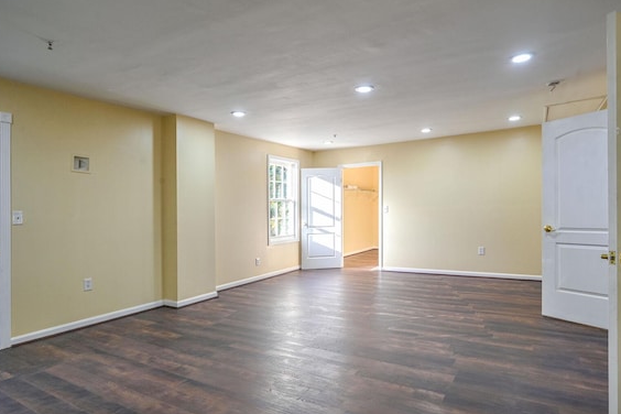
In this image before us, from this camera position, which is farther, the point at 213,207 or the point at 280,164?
the point at 280,164

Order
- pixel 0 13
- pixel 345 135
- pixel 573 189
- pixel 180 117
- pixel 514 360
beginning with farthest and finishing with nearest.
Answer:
pixel 345 135 > pixel 180 117 > pixel 573 189 > pixel 514 360 > pixel 0 13

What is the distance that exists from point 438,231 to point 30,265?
19.3ft

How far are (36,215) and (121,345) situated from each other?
1.50 m

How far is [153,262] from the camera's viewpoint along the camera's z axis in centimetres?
468

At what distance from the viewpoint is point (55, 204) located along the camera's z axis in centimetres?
370

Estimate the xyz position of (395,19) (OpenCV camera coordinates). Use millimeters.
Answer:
(530, -1169, 2379)

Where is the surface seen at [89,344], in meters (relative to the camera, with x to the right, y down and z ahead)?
(-2.05, 1.27, 3.43)

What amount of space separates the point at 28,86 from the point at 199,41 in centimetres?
207

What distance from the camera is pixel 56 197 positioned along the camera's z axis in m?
3.71

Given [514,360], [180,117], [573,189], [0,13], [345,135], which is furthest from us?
[345,135]

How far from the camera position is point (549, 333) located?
3.62 meters

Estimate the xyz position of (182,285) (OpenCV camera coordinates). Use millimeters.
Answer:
(-1630, 1000, 4726)

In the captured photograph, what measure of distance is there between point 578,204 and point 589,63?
55.0 inches

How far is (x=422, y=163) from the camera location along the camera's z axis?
6.86m

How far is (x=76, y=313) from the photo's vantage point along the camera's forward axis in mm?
3855

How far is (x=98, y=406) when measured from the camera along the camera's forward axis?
231 centimetres

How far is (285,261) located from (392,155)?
2.83 m

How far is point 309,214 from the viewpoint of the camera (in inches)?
292

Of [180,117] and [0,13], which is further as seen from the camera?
[180,117]

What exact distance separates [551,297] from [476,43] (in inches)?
114

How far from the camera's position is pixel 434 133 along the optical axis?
6.32 meters

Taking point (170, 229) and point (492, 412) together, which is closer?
point (492, 412)
